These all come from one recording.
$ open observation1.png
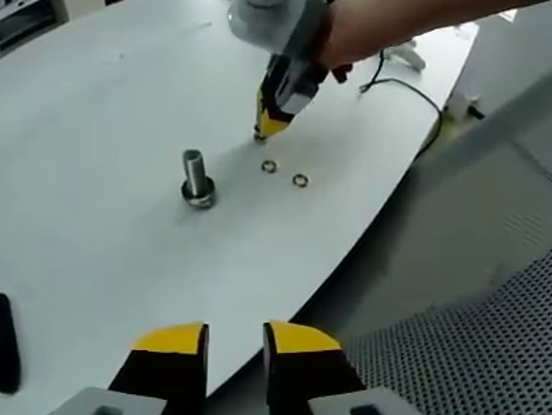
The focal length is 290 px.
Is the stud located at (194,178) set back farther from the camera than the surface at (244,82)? no
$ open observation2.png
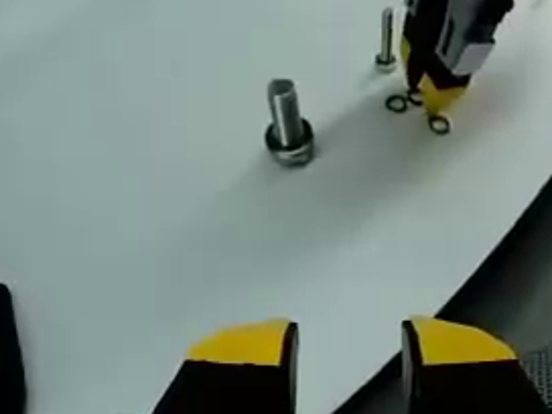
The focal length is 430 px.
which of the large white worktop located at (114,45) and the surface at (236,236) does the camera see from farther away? the large white worktop located at (114,45)
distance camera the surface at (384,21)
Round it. 0.31 meters
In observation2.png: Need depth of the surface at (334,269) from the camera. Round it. 0.27 meters
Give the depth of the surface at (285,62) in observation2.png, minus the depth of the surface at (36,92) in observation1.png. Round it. -0.06 meters
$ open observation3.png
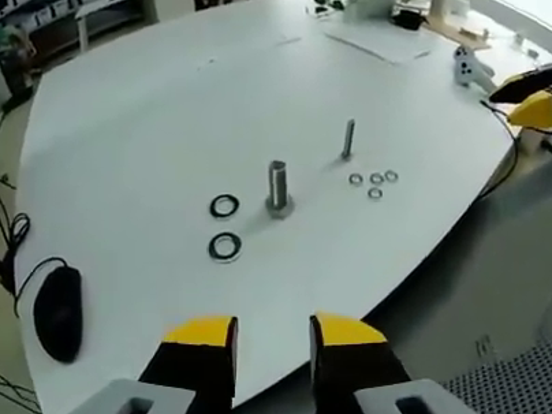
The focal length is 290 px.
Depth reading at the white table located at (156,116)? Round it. 0.47 meters
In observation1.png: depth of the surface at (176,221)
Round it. 0.29 meters
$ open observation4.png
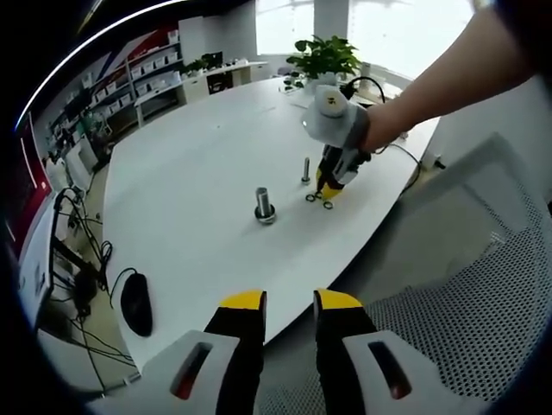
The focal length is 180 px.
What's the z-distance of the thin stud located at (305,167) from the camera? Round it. 0.35 meters
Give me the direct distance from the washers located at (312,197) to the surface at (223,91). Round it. 1.10 meters
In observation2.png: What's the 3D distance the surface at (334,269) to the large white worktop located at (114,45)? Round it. 0.34 meters
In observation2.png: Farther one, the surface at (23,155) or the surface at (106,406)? the surface at (23,155)
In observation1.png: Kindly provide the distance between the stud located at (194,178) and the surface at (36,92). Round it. 0.50 meters
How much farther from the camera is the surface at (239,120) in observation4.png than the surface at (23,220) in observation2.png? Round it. 0.27 meters
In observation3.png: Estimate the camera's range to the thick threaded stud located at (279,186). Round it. 0.30 meters
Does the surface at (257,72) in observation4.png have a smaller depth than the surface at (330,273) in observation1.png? no
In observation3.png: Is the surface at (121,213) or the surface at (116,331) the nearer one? the surface at (116,331)
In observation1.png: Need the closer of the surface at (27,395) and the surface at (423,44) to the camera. the surface at (27,395)
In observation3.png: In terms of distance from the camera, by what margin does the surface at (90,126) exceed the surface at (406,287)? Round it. 0.20 meters
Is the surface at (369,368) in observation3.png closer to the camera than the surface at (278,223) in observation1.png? yes
